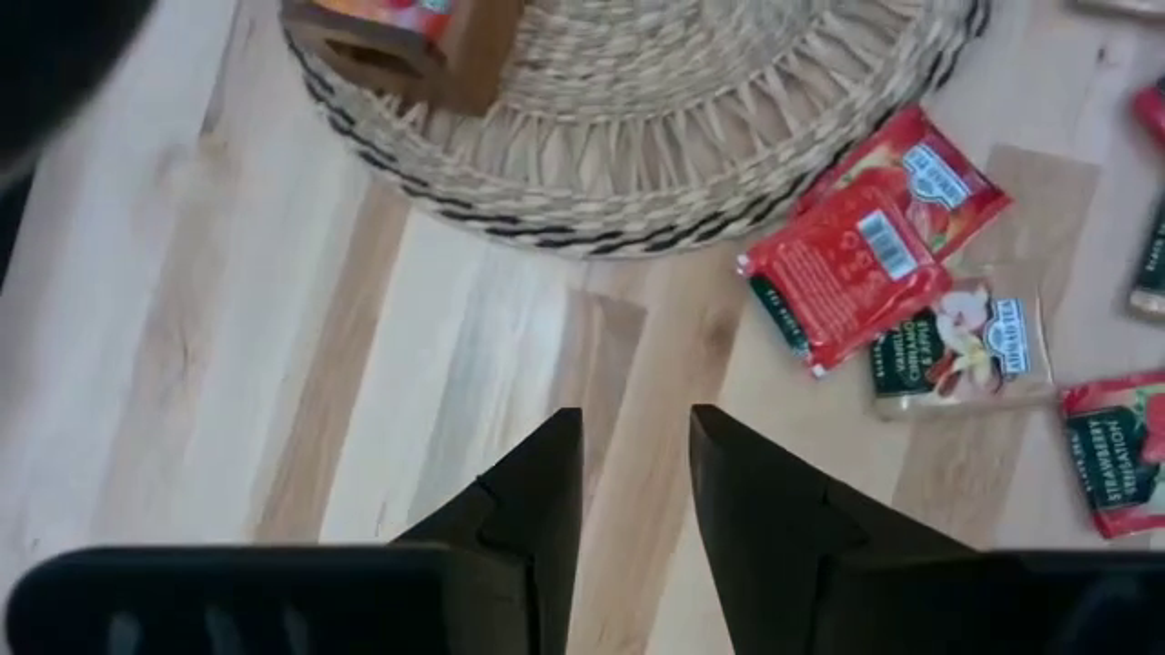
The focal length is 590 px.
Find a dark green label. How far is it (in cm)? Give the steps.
Position in the image: (1105, 433)
Endpoints: (1101, 410), (1128, 504)
Size in the image = sqrt((1128 - 1101)^2 + (504 - 410)^2) = 98 px
Real size ≈ 4.2 cm
Depth = focal length * real size / size in the image = 590 * 4.2 / 98 = 25.3 cm
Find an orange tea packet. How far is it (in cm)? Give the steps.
Position in the image: (949, 199)
Endpoints: (849, 155), (949, 255)
Size in the image = sqrt((949 - 849)^2 + (255 - 155)^2) = 141 px
Real size ≈ 6.4 cm
Depth = focal length * real size / size in the image = 590 * 6.4 / 141 = 26.8 cm
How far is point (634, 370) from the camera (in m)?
0.286
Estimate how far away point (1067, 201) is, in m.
0.262
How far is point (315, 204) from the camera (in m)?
0.310
